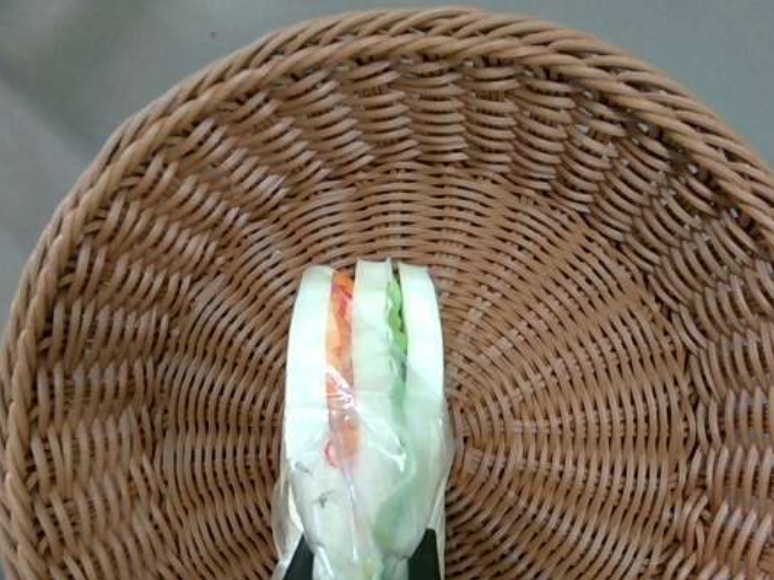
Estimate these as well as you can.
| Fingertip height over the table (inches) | 3 |
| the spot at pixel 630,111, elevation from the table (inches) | 2 |
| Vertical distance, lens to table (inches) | 10 |
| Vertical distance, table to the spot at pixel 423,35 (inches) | 2 |
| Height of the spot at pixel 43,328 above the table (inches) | 2 |
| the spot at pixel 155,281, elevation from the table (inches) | 1 |
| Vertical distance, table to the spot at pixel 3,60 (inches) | 0 |
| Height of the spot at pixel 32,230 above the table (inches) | 0 |
